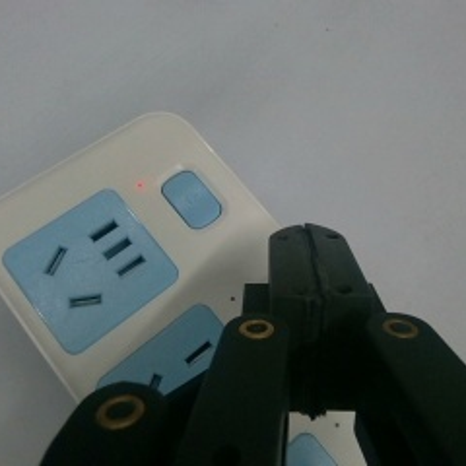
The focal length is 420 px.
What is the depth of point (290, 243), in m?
0.098
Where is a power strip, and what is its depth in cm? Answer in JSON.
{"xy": [119, 247], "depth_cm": 11.5}
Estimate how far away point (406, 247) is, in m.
0.161
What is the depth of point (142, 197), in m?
0.121
